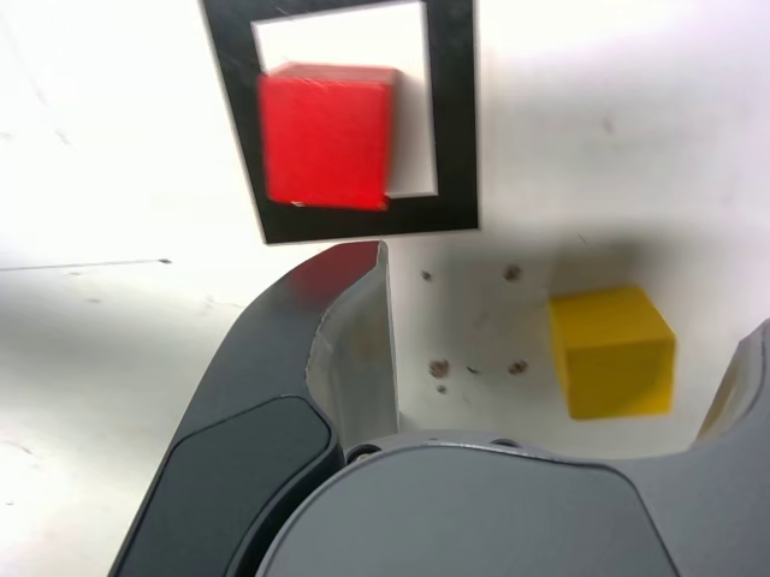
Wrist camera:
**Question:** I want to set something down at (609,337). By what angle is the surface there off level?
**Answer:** About 88 deg.

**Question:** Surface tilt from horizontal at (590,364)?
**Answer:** About 7 deg.

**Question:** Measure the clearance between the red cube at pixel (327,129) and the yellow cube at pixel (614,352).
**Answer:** About 9 centimeters.

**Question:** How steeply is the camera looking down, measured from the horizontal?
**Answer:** About 59 deg.

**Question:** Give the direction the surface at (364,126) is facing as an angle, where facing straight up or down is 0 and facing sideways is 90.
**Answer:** About 1 deg.

